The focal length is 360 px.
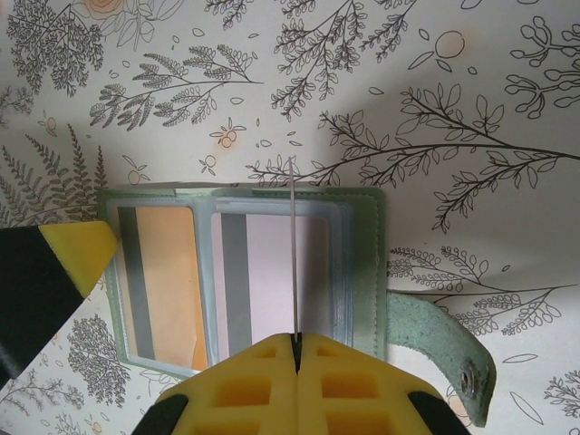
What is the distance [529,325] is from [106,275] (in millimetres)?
211

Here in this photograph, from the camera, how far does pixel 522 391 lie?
0.126m

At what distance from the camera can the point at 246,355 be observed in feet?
0.257

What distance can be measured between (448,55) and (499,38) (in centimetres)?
1.6

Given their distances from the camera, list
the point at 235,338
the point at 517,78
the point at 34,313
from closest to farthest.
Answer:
1. the point at 517,78
2. the point at 34,313
3. the point at 235,338

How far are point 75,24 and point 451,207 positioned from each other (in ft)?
0.698

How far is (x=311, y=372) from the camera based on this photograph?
0.233ft

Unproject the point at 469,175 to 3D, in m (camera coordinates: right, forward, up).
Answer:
(0.062, 0.122, 0.015)

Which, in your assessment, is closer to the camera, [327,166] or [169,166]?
[327,166]

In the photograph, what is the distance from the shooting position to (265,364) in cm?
7.4

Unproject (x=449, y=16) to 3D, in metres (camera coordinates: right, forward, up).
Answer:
(0.053, 0.117, 0.067)

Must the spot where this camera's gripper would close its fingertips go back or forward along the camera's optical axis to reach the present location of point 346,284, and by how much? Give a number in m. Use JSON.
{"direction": "forward", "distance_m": 0.051}

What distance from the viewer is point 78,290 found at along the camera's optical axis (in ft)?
0.491

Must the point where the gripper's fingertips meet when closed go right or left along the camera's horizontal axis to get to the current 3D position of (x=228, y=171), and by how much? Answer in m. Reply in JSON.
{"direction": "left", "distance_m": 0.031}

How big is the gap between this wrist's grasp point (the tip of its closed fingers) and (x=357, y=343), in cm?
6.1

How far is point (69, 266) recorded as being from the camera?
14.8 centimetres

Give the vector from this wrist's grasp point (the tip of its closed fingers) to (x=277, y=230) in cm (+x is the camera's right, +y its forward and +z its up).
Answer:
(-0.7, 5.5, 3.0)

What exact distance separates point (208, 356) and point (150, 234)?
0.070 metres

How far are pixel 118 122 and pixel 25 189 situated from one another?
10.1cm

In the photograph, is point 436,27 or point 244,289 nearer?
point 436,27

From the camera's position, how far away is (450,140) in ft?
0.404

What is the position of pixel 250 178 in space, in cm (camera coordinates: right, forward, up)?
(-1.9, 16.0, 1.8)

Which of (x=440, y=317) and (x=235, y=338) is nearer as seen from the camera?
(x=440, y=317)

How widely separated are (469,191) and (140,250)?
0.518 feet

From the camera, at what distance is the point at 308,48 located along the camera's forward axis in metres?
0.139

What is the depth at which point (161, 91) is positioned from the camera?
0.173 meters

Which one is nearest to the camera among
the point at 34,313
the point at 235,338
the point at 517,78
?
the point at 517,78
